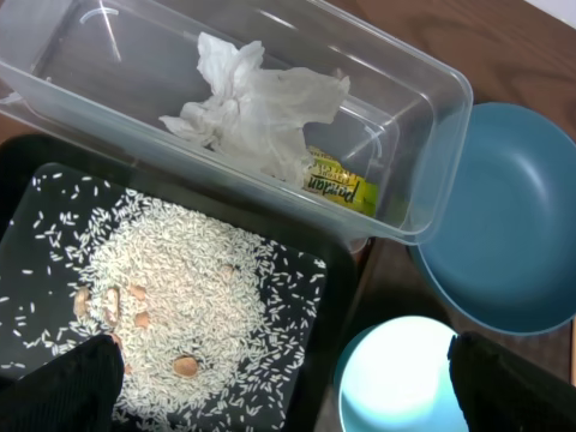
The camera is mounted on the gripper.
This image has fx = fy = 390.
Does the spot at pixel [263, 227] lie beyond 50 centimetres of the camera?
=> Nope
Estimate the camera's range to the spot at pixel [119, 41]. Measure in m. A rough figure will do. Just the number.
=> 0.33
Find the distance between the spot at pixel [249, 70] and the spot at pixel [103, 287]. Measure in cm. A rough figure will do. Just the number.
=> 20
